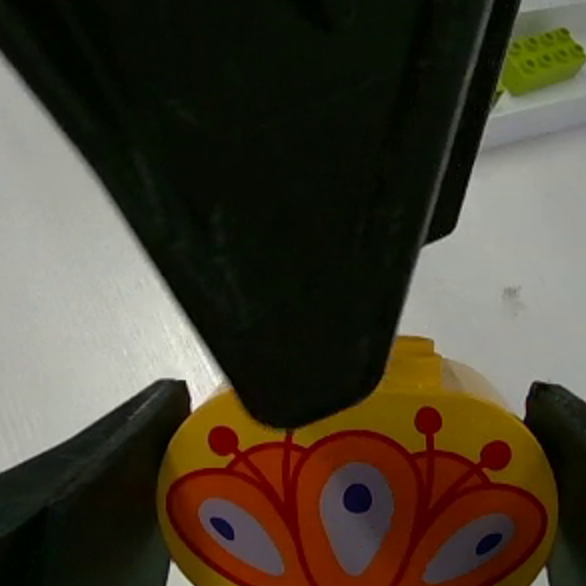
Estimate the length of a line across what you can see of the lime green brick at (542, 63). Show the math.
Physical size ≈ 3.6 cm
Edge pixels: (533, 36), (550, 85)
Size in the image = √((550 − 533)² + (85 − 36)²) = 52 px
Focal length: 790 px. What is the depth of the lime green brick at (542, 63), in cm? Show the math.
Depth = focal length × physical size ÷ size in the image = 790 × 3.6 ÷ 52 = 54.7 cm
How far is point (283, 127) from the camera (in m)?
0.06
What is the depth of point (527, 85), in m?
0.53
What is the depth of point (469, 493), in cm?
12.0
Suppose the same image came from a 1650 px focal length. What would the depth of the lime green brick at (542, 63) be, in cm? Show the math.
Depth = focal length × physical size ÷ size in the image = 1650 × 3.6 ÷ 52 = 114.2 cm
